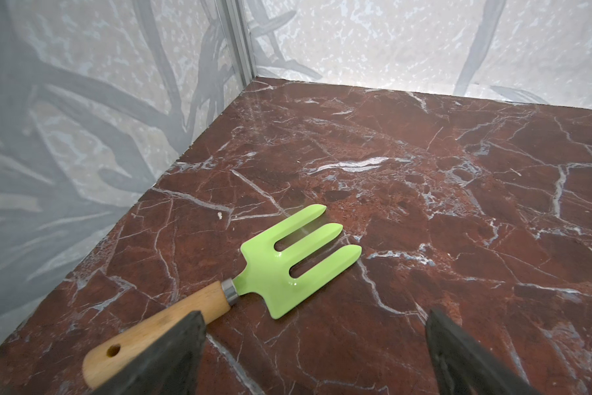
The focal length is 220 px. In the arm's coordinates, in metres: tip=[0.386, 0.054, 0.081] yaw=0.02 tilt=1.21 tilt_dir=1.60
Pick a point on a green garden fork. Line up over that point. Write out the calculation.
Green garden fork: at (266, 278)
Spot straight below the gripper: (316, 354)
Gap right in the image ≈ -0.039 m
Gap up in the image ≈ 0.047 m
Image right, in the arm's axes = (cos(yaw), sin(yaw)) = (cos(0.02), sin(0.02)) = (1.000, 0.020)
Image up, in the arm's axes = (-sin(yaw), cos(yaw)) = (-0.020, 1.000)
Move = gap right · image right + gap up · image up = -0.039 · (1.000, 0.020) + 0.047 · (-0.020, 1.000) = (-0.040, 0.046) m
Target = tip + move = (0.386, 0.054) + (-0.040, 0.046) = (0.346, 0.100) m
Distance to move = √((-0.040)² + 0.046²) = 0.061 m
Lined up to begin with (within 0.02 m)? 0.061 ≥ 0.02, so no
